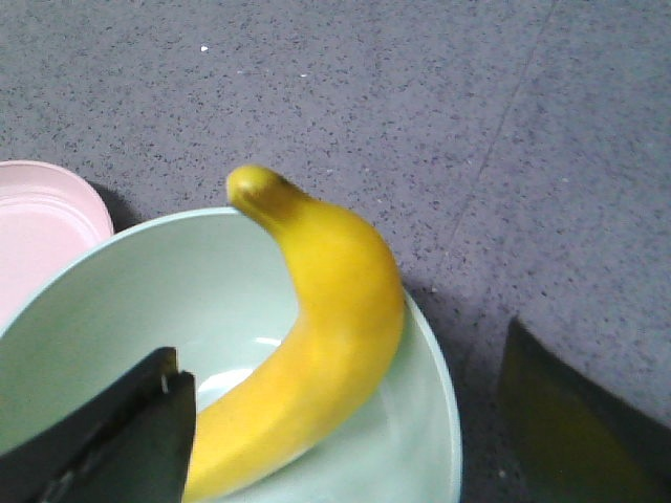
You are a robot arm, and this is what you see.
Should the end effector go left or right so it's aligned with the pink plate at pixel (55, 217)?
Left.
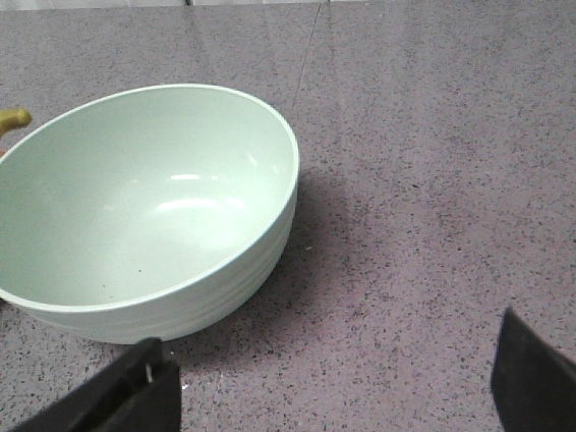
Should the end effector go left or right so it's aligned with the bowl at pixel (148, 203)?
Left.
